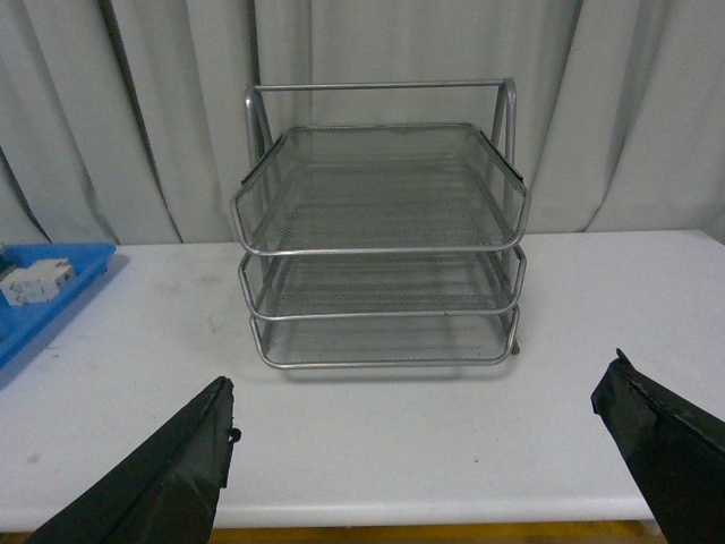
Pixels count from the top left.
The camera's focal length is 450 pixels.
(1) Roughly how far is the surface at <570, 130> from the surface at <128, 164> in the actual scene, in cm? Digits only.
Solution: 63.6
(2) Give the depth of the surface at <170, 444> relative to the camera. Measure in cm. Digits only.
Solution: 7.6
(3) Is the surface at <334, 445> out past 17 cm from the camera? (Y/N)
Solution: Y.
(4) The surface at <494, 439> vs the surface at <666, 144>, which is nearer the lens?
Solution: surface at <494, 439>
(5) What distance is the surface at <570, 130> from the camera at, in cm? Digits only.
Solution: 63.4
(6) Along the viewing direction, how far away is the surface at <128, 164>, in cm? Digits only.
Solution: 65.2
